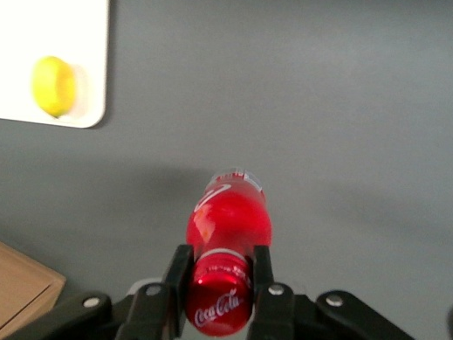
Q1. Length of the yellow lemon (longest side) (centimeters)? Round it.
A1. around 8 cm

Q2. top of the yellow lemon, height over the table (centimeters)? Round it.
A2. It reaches 5 cm.

